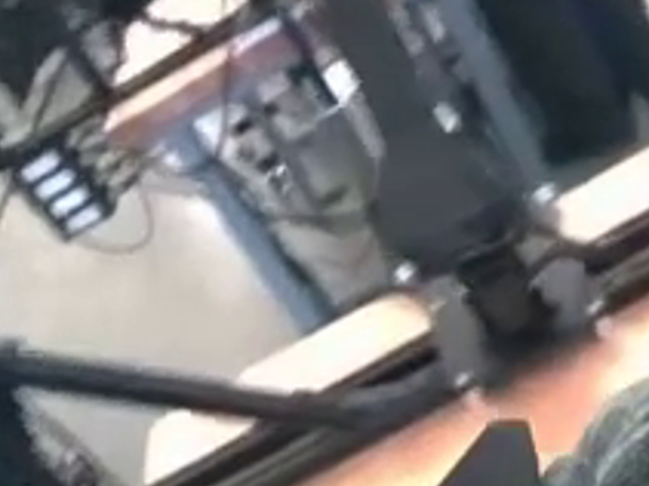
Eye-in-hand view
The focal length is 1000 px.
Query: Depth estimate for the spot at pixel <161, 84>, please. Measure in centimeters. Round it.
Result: It's about 213 cm away.
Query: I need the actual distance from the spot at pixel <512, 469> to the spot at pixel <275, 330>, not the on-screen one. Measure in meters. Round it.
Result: It comes to 2.67 m.
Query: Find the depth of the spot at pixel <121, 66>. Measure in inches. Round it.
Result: It's 92 in away.
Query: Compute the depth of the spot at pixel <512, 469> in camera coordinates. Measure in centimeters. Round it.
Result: Maybe 9 cm.
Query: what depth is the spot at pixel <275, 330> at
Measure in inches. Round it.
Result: Approximately 108 in.
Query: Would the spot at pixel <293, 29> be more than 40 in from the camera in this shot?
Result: yep
